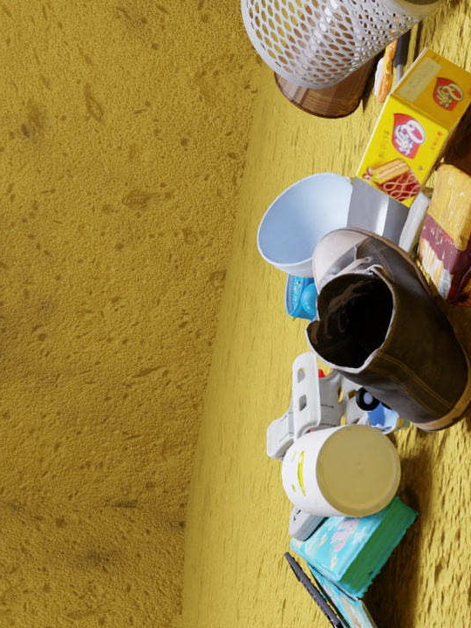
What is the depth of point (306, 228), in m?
1.019
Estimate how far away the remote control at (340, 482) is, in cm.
84.6
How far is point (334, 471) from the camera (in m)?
0.694
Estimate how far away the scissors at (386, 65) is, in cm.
101.0
